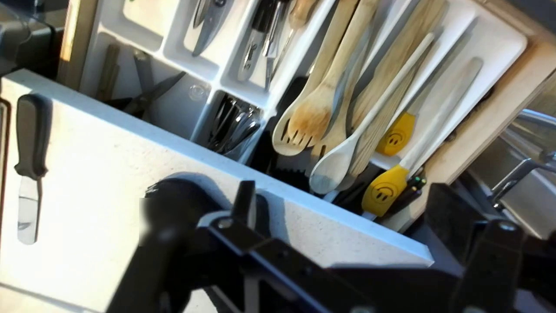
camera to the spot at (427, 57) distance pls
In centimetres, please. No need to be exact. Answer in JSON. -> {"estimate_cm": 49}
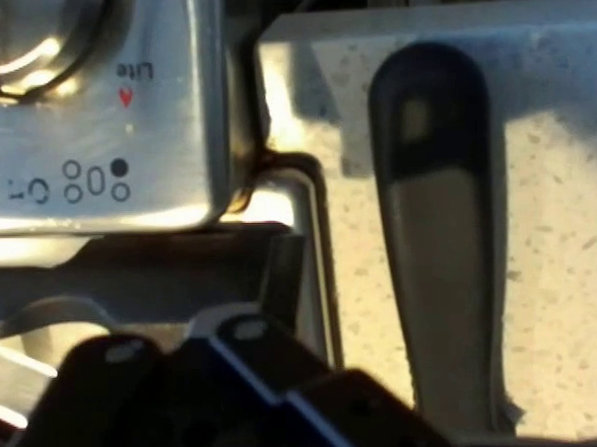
camera to the spot at (227, 49) distance pls
In centimetres, please. No need to be exact. Answer in JSON. -> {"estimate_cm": 18}
